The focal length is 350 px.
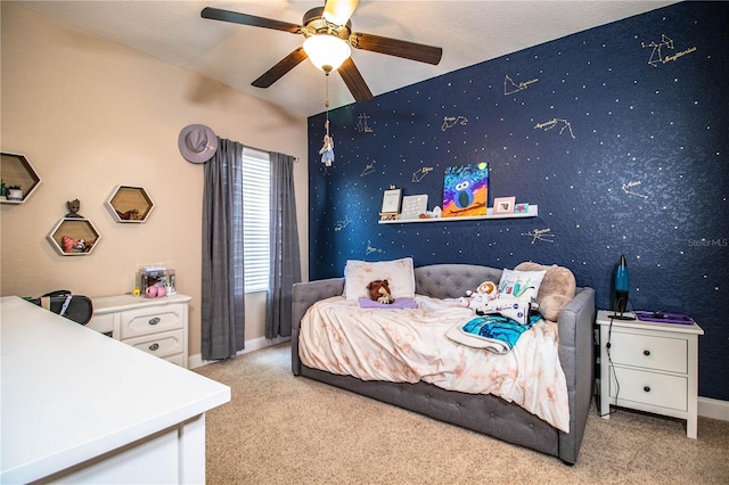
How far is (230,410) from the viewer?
2.31 metres

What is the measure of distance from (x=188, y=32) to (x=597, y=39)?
3.00 meters

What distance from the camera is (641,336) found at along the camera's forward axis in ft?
6.90

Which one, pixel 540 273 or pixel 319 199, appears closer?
pixel 540 273

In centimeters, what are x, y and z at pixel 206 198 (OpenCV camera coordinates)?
(-146, -40, 325)

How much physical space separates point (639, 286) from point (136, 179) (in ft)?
12.6

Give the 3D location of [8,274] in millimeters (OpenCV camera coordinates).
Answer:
(-2272, 207, 2248)

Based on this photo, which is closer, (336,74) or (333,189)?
(336,74)

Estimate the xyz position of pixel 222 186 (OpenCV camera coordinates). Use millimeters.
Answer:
(-1326, -527, 3293)

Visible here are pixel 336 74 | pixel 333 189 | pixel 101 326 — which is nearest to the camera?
pixel 101 326

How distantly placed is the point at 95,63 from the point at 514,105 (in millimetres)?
3274

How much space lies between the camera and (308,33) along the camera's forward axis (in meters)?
1.94

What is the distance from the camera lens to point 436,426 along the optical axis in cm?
213

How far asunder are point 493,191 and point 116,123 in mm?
3081

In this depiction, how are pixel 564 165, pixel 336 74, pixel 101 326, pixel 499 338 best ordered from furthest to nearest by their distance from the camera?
pixel 336 74
pixel 564 165
pixel 101 326
pixel 499 338

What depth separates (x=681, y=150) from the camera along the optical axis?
2.31 metres

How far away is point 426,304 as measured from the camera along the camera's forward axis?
2.87m

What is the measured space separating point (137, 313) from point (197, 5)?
210 centimetres

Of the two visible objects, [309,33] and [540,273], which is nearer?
[309,33]

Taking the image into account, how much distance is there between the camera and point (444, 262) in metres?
3.31

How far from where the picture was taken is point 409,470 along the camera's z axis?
5.62 ft

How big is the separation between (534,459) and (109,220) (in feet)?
10.6

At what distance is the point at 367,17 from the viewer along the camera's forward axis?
239 cm
